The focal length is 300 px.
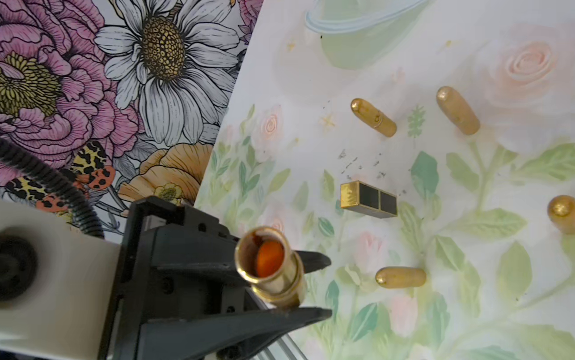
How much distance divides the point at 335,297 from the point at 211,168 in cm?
41.8

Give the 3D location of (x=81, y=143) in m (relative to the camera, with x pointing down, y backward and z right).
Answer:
(-0.058, -0.629, -0.373)

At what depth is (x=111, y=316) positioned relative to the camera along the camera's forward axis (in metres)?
0.151

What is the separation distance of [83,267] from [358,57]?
0.390 m

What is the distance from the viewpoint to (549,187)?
22.1cm

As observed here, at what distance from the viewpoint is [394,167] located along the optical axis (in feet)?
1.116

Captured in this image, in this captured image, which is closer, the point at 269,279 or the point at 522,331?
the point at 269,279

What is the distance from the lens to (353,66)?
42.7 cm

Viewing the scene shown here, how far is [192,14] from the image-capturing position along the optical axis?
656 mm

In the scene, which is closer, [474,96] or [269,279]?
[269,279]

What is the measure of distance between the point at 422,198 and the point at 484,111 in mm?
100

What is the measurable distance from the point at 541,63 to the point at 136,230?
1.113ft

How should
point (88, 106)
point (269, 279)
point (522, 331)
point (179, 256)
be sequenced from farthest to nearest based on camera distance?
point (88, 106) → point (522, 331) → point (179, 256) → point (269, 279)

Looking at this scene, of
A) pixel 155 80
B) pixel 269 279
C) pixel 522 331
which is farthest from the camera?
pixel 155 80

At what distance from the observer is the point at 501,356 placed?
0.220 meters

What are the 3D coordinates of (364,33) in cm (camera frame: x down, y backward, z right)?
(-18.9, -42.4, 11.0)

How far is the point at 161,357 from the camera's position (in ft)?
0.429

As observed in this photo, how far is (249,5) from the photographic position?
2.318 feet

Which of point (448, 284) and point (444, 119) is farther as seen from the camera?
point (444, 119)

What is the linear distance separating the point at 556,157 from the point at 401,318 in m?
0.200

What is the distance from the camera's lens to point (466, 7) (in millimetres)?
313

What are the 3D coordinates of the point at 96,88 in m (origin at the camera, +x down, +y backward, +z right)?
(-0.150, -0.615, -0.335)

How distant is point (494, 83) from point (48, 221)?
33.9 cm
